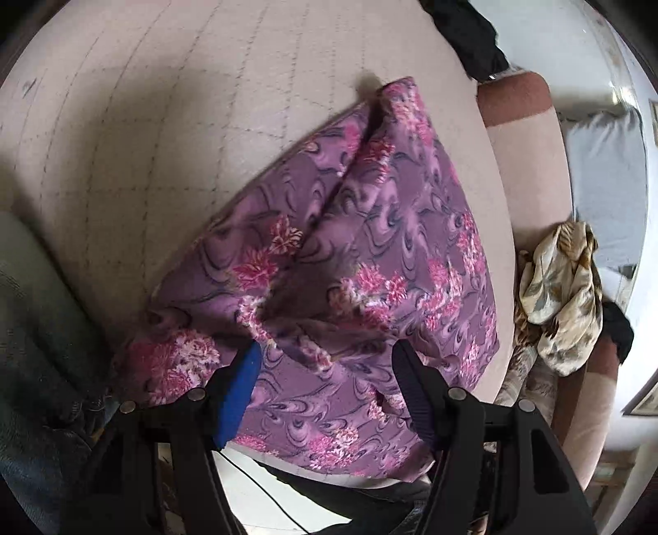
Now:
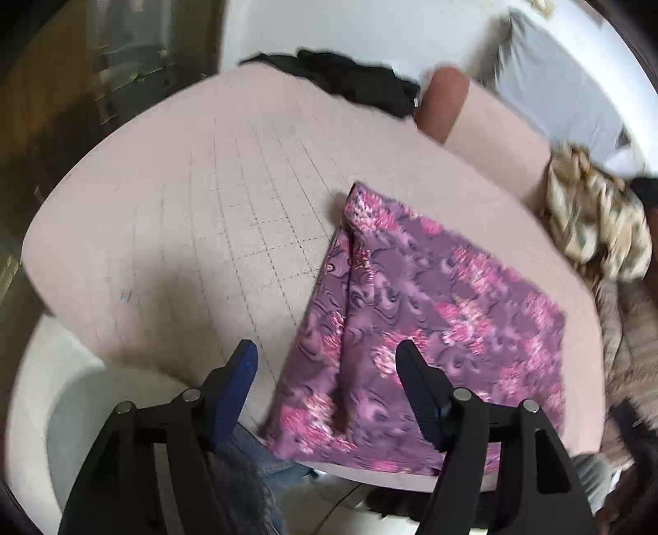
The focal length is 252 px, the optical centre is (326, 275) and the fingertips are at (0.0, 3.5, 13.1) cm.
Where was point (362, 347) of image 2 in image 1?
[323, 269]
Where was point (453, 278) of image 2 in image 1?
[453, 240]
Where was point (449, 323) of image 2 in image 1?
[434, 287]
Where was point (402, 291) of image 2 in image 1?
[403, 220]
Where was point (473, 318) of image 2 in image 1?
[452, 294]
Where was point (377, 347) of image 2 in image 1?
[341, 278]
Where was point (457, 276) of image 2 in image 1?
[457, 240]
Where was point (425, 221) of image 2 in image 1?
[452, 164]
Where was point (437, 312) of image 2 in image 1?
[428, 267]
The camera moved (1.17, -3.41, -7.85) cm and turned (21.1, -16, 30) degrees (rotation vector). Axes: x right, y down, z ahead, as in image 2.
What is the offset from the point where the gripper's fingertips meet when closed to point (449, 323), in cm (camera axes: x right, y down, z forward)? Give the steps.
Same point in image 1: (434, 287)
Lens distortion: too large to triangulate
Depth by eye ~ 23.3 cm
Right of the camera ~ 12.6 cm
Down from the camera ~ 4.9 cm
Offset = (right, down, depth) - fingertips = (12.6, 4.9, 23.3) - (0.0, 3.5, 13.1) = (12.6, 1.4, 10.2) cm
Between the fingers? no
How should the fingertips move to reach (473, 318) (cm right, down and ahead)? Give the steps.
Same point in image 1: (452, 294)
Lens distortion: too large to triangulate
Depth by eye ~ 23.8 cm
Right of the camera ~ 16.0 cm
Down from the camera ~ 4.7 cm
Offset = (right, down, depth) - fingertips = (16.0, 4.7, 23.8) - (0.0, 3.5, 13.1) = (16.0, 1.2, 10.7) cm
Between the fingers? no
